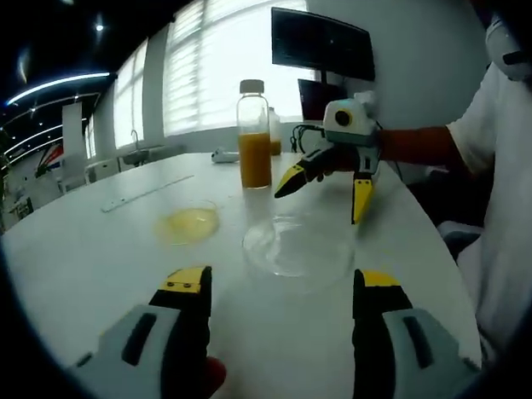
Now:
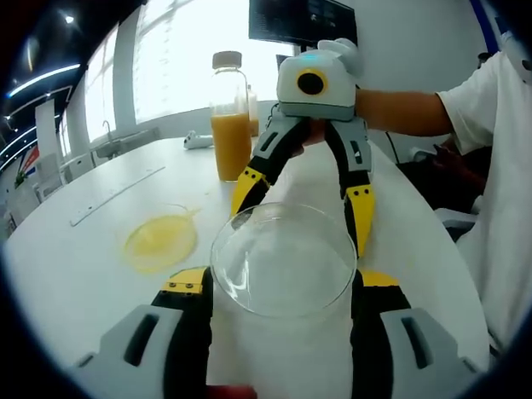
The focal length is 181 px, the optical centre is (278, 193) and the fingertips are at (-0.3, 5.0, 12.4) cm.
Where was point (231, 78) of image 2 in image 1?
[255, 102]
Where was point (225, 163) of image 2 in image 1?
[248, 173]
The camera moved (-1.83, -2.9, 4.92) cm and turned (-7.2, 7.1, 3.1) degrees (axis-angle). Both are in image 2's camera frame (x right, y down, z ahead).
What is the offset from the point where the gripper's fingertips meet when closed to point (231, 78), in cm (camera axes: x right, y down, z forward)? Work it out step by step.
Same point in image 1: (255, 102)
Lens distortion: too large to triangulate
Depth ≈ 23.4 cm
Right of the camera ≈ -7.3 cm
Down from the camera ≈ -18.0 cm
From the fingertips = (right, down, depth) − fingertips = (-7.3, -18.0, 23.4) − (-0.3, 5.0, 12.4) = (-7.0, -23.0, 11.0) cm
Between the fingers? no
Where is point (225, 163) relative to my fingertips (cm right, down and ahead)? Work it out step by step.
Same point in image 1: (248, 173)
Lens distortion: too large to triangulate
Depth ≈ 29.2 cm
Right of the camera ≈ -8.8 cm
Down from the camera ≈ -5.1 cm
From the fingertips = (right, down, depth) − fingertips = (-8.8, -5.1, 29.2) − (-0.3, 5.0, 12.4) = (-8.5, -10.1, 16.8) cm
Between the fingers? no
